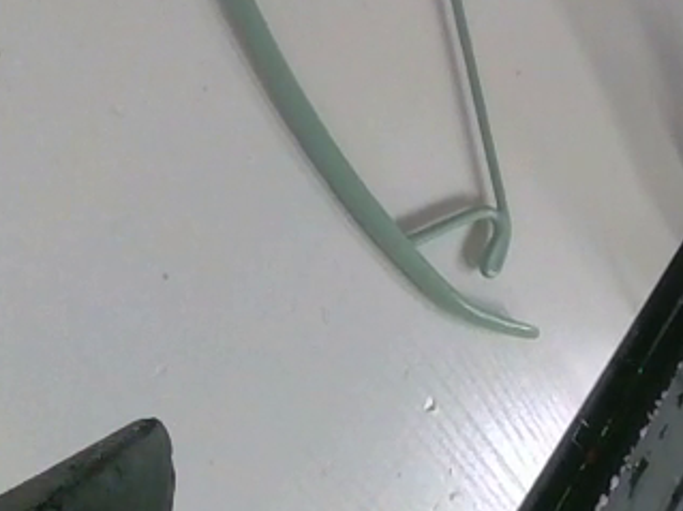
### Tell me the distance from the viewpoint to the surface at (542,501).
~40.5 centimetres

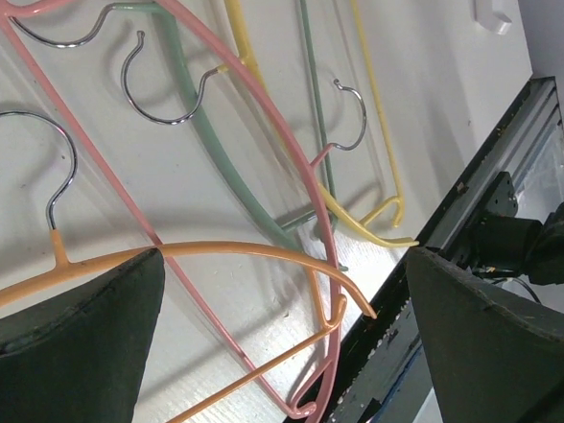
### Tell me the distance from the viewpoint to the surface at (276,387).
~32.9 centimetres

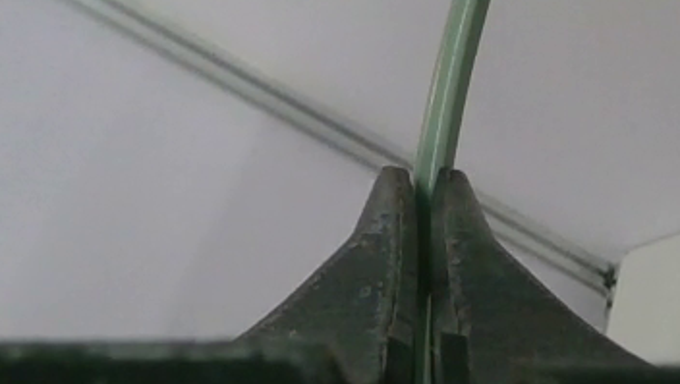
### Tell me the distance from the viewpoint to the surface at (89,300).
~82.8 centimetres

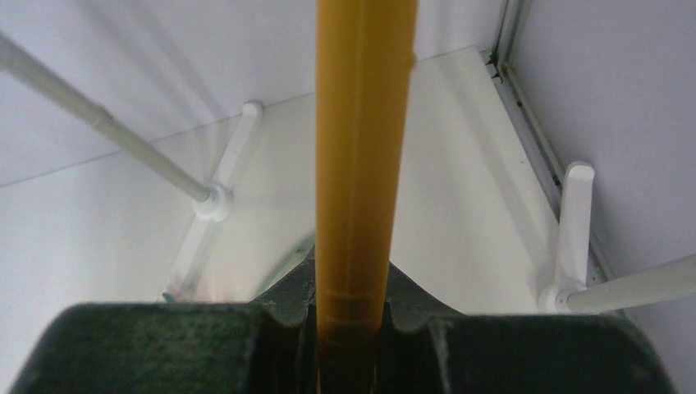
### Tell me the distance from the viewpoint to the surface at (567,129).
~48.9 centimetres

